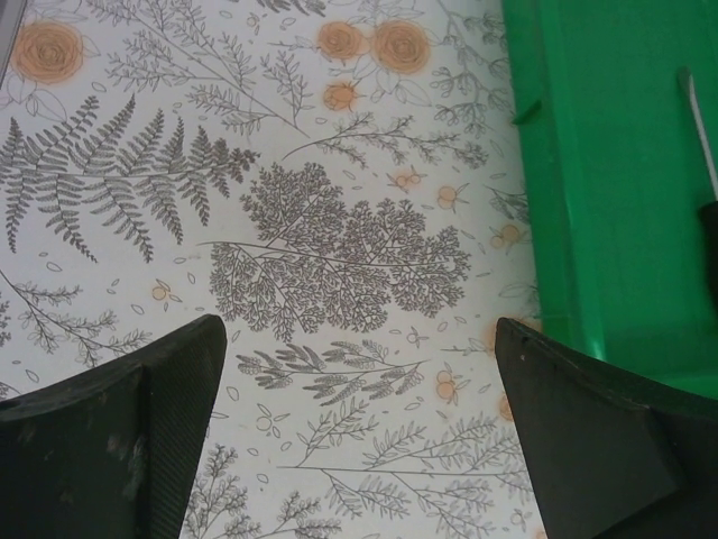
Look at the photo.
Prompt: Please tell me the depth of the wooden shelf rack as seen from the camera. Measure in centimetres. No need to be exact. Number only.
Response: Wooden shelf rack not found.

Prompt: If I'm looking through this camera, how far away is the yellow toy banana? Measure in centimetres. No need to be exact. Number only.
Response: Not in view.

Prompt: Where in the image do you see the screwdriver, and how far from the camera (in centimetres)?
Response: x=703, y=146, 31cm

